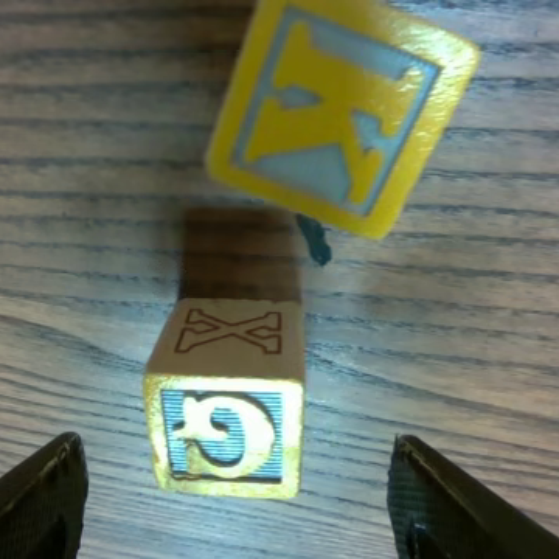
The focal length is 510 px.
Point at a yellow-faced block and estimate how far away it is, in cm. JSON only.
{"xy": [351, 76], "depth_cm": 6.8}
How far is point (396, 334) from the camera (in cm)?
11.7
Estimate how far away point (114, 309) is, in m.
0.122
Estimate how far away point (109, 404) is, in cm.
13.5
